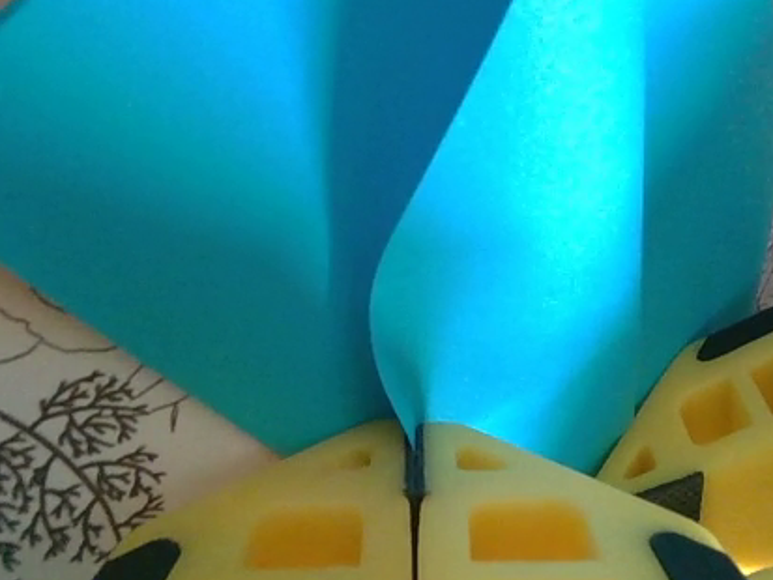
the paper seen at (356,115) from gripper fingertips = 1.9 in
